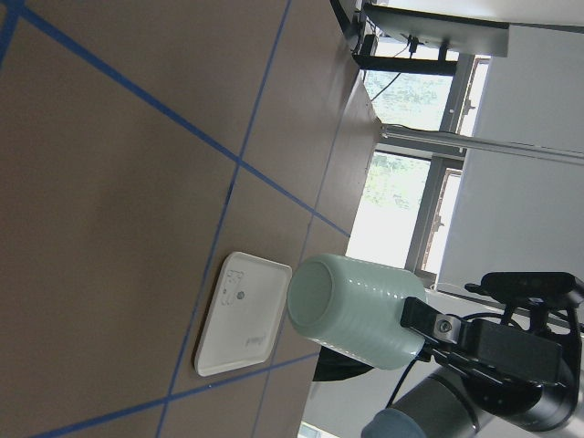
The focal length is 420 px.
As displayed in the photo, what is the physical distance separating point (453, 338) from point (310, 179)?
0.75 metres

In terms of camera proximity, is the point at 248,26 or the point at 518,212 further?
the point at 518,212

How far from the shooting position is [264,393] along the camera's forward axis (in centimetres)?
105.8

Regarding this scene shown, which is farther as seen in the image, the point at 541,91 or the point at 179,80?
the point at 541,91

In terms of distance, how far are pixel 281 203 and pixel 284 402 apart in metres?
0.64

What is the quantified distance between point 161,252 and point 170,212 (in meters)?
0.06

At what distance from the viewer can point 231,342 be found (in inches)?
32.62

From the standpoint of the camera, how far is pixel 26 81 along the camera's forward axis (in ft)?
1.22

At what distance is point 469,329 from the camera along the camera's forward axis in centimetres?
28.3

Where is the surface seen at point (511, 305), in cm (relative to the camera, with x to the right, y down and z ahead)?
(20.9, 8.0, 40.3)

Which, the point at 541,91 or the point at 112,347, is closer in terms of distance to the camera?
the point at 112,347

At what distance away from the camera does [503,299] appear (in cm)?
40.7

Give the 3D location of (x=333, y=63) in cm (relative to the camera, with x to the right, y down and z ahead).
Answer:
(9.5, -36.0, 96.8)

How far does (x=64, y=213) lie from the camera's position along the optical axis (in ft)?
1.44

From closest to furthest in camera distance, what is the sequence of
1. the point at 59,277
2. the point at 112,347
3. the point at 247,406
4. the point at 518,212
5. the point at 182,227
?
1. the point at 59,277
2. the point at 112,347
3. the point at 182,227
4. the point at 247,406
5. the point at 518,212

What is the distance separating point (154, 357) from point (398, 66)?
1.01 metres

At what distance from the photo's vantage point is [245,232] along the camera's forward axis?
787 millimetres

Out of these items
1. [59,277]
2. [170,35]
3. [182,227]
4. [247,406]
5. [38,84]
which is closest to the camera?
[38,84]

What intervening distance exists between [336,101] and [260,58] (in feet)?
1.24

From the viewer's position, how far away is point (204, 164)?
0.63m

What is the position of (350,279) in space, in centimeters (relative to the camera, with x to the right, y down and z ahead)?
(3.8, 3.8, 27.3)

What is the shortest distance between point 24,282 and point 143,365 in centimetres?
25.1

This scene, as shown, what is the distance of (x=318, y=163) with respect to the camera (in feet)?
3.38
